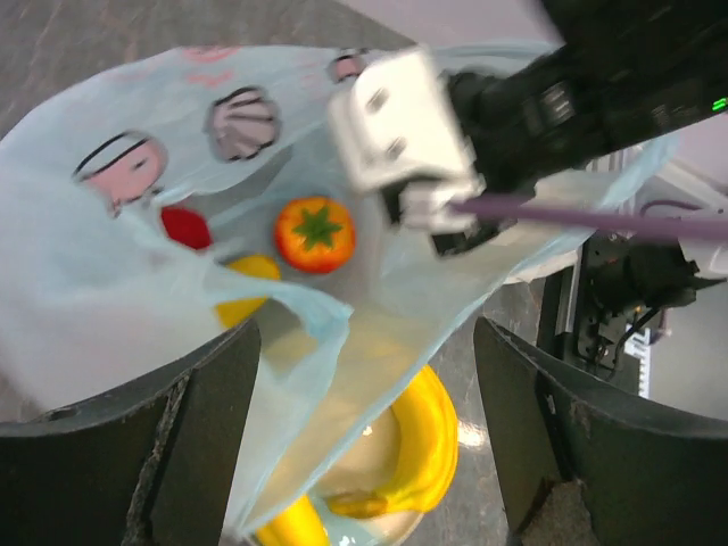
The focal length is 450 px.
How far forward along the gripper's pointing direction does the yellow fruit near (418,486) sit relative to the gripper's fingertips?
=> 1.8cm.
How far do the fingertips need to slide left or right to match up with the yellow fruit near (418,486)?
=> 4.1cm right.
